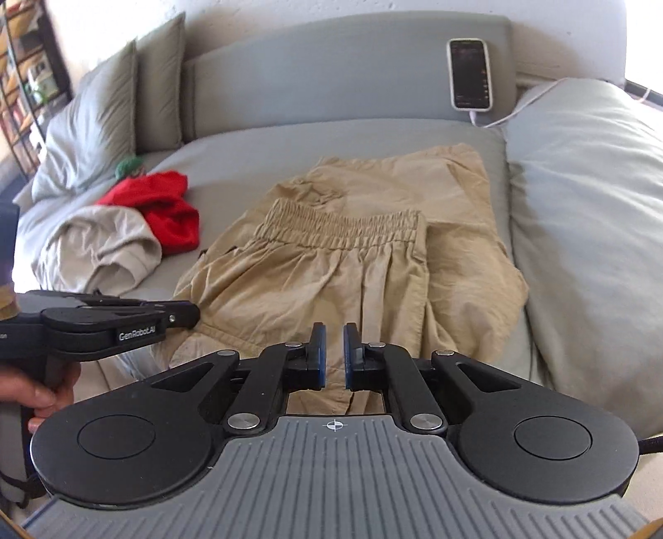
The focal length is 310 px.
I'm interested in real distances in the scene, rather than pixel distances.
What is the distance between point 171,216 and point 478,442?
419mm

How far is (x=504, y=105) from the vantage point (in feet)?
1.634

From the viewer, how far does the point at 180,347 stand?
0.688 feet

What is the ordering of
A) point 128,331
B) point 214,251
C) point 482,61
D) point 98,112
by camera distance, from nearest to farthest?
point 128,331
point 214,251
point 482,61
point 98,112

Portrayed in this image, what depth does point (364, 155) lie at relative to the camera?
0.488m

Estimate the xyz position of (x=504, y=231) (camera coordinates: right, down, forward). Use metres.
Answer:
(0.189, -0.038, 0.318)

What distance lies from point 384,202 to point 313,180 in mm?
119

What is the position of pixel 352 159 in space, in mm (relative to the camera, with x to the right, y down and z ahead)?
(20, -171, 482)

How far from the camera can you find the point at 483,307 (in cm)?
18.3

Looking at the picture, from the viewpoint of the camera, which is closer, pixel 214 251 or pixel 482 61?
pixel 214 251

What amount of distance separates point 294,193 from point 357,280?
0.205m

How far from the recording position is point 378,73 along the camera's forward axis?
58.8 centimetres

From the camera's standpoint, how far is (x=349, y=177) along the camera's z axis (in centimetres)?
40.9

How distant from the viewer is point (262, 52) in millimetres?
675

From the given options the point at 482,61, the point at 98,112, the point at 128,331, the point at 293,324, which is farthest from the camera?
the point at 98,112

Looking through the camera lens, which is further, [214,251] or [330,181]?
[330,181]

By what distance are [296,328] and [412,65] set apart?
0.612 m

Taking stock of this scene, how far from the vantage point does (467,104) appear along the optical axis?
0.520 m

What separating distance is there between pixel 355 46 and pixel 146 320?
0.693 meters

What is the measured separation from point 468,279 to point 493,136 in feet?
1.355

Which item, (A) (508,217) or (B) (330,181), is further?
(B) (330,181)

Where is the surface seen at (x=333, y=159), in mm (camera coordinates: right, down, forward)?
(-10, -167, 472)

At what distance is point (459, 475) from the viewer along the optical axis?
0.136ft
